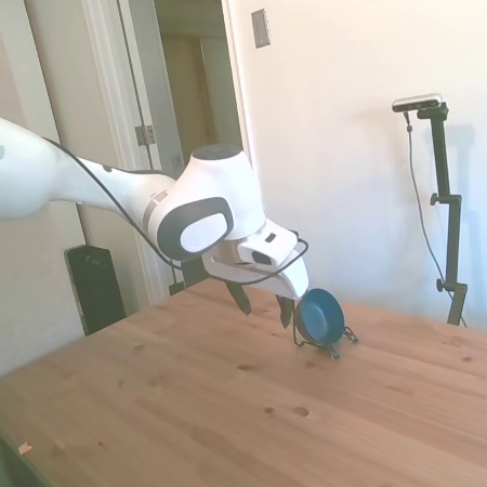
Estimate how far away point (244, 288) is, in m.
0.789
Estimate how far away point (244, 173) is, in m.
0.604
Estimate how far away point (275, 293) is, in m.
0.717
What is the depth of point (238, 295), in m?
0.784
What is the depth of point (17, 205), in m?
0.436
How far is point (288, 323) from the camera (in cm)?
76.8
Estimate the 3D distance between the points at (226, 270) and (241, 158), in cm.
22.1
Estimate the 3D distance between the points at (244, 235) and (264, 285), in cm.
11.0
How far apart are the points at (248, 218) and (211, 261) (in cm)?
15.5
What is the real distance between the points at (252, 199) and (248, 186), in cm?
2.2
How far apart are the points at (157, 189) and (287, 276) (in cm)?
22.9
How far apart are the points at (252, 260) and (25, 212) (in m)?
0.310
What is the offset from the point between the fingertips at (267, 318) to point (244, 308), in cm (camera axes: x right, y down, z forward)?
-4.5, -1.8, 0.3
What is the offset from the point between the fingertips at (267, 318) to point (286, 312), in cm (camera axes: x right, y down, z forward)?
3.4, -2.3, -5.7
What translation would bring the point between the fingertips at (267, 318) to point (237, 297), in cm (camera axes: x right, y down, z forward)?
-5.5, -4.2, -1.0
